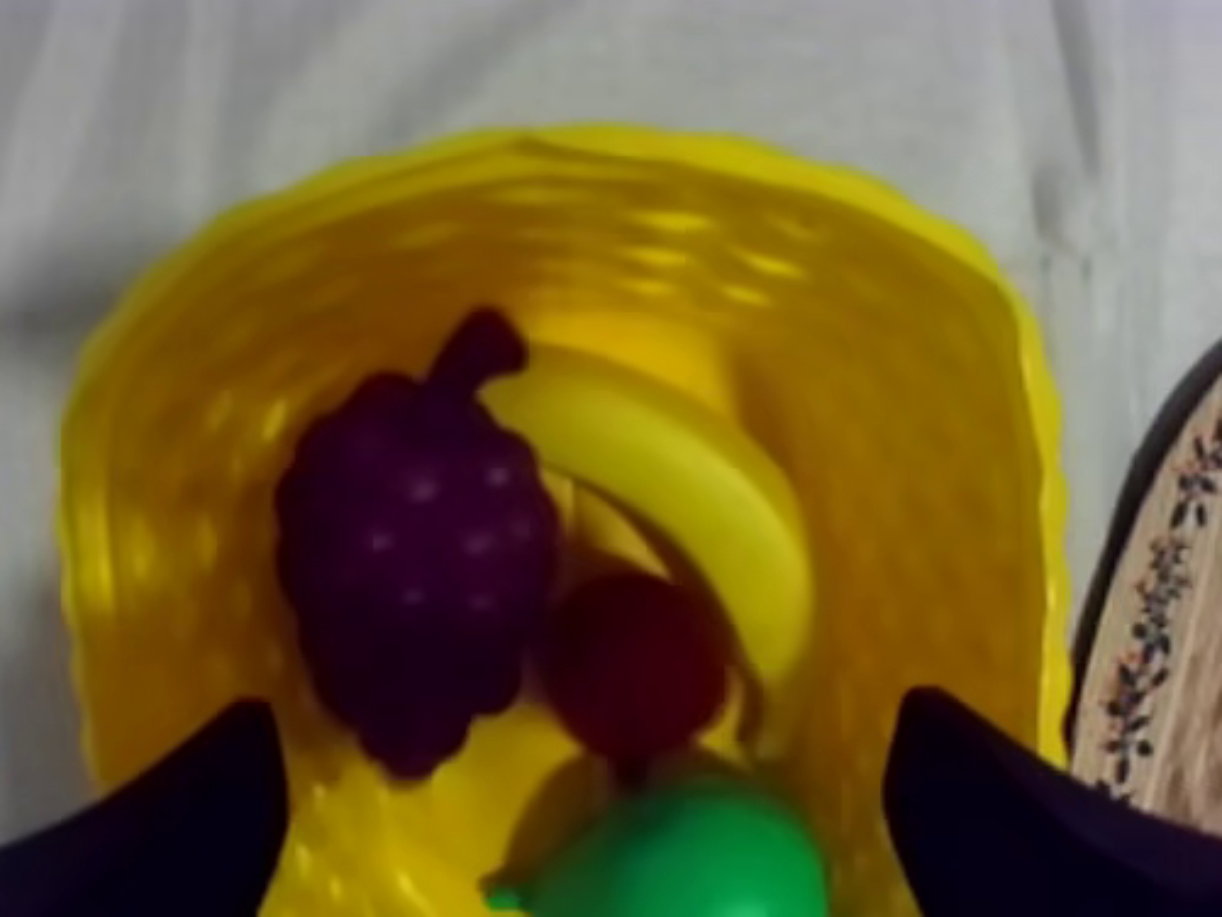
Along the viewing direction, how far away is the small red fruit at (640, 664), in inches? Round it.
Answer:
Looks like 9 inches.
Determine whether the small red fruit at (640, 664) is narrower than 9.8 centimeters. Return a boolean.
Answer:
True
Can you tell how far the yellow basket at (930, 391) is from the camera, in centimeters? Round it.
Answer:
Maybe 19 centimeters.
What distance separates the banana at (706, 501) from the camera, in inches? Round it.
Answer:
Roughly 10 inches from the viewpoint.
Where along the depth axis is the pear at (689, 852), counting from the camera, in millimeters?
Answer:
It's roughly 220 millimeters from the lens.
